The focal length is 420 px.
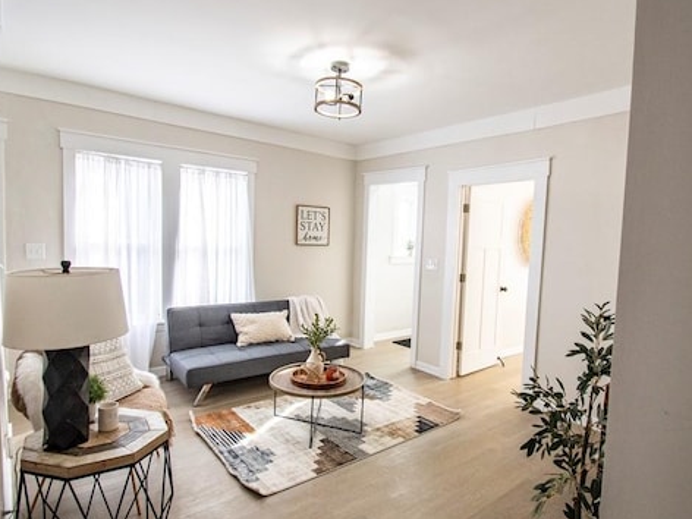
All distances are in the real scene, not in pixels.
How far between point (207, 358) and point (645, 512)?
3.40 metres

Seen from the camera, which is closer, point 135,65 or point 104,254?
point 135,65

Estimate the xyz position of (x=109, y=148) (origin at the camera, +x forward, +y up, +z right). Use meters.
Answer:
(3.68, 0.96, -2.05)

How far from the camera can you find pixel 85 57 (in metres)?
2.89

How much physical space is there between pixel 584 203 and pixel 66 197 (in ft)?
13.8

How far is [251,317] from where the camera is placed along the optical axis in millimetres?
4121

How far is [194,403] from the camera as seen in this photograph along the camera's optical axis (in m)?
3.47

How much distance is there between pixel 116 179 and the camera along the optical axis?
371 cm

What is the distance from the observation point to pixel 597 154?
10.5 ft

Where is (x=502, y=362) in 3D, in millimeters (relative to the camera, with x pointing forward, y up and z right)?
(4833, -1226, 1849)

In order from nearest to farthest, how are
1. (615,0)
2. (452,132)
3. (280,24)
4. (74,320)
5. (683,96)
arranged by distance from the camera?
(683,96), (74,320), (615,0), (280,24), (452,132)

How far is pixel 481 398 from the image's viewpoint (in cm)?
379

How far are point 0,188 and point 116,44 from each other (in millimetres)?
1505

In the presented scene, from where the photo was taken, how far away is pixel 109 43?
2.63 metres

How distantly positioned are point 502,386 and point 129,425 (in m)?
3.45

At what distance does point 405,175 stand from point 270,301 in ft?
6.81

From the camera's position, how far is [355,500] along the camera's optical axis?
2.24m

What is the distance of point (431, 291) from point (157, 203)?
9.52 ft

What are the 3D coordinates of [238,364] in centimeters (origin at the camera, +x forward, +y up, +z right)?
(358, -91, -93)

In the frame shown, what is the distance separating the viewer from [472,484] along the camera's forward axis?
7.96 ft

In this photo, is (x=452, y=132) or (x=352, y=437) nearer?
(x=352, y=437)

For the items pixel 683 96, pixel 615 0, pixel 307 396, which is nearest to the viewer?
pixel 683 96
